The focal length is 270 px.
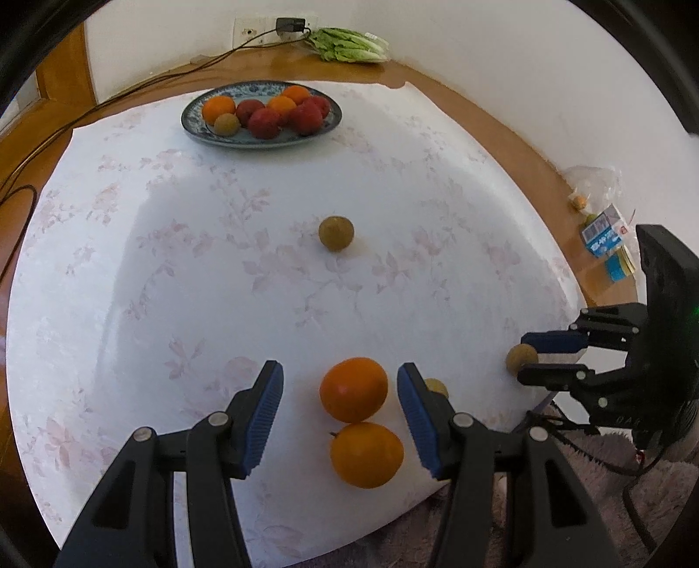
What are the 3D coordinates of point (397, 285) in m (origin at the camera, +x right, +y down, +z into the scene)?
(0.042, -0.010, 0.184)

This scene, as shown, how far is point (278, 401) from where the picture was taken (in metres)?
0.11

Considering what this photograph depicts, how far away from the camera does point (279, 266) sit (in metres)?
0.17

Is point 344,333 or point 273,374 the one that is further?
point 344,333

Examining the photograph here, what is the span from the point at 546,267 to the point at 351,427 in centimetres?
28.4

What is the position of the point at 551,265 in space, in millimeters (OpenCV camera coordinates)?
(256, -41, 245)

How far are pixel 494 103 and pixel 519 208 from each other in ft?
1.62

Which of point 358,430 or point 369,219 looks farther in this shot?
point 369,219

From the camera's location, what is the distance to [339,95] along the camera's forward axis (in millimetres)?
310

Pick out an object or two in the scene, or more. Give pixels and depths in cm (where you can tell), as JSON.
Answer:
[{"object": "carton", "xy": [604, 231]}, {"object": "wall socket", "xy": [248, 31]}, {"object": "tabletop", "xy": [459, 184], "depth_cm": 26.3}, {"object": "orange", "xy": [353, 388], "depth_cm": 11.8}]

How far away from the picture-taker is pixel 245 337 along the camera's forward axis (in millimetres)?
145

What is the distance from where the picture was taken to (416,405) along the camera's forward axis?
0.291 feet

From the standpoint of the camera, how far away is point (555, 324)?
0.683ft

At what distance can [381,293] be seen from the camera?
178 mm

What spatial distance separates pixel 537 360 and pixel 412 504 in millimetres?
136

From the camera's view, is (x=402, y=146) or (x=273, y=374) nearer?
(x=273, y=374)

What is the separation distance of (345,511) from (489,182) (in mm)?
372

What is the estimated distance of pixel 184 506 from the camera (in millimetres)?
93
